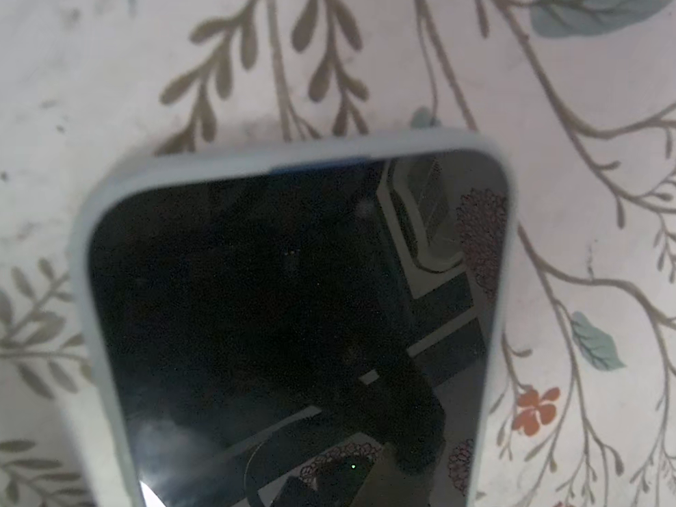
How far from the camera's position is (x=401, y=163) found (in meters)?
0.084

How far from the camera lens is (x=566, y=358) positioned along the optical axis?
12.2 cm

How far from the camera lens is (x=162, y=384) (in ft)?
0.260

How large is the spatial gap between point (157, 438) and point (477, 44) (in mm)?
88

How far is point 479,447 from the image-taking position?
119mm

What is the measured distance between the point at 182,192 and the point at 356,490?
0.076m

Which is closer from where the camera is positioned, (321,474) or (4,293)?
(4,293)

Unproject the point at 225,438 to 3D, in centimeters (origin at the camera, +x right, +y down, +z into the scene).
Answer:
(-2.3, 3.5, 8.8)

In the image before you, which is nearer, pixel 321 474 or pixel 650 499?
pixel 321 474

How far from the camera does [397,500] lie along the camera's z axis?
113mm

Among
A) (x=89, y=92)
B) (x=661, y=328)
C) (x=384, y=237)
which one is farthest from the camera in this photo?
(x=661, y=328)

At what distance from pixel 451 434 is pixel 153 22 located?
0.332ft

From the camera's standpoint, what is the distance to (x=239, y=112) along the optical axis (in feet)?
0.241

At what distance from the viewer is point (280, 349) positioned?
3.38 inches

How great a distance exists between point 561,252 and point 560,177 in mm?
17

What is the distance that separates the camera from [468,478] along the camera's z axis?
0.121 m

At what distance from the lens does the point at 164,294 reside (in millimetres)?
75

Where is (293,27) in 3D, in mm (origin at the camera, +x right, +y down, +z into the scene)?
(-7, -32, 73)

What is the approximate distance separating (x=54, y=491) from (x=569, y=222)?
118mm

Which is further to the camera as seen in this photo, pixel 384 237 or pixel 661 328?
pixel 661 328

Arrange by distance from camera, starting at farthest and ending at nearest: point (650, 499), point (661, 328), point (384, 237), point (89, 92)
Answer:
point (650, 499), point (661, 328), point (384, 237), point (89, 92)

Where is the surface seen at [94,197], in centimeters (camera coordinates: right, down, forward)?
(-3.7, -0.8, 6.8)

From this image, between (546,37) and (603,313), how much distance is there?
0.067m
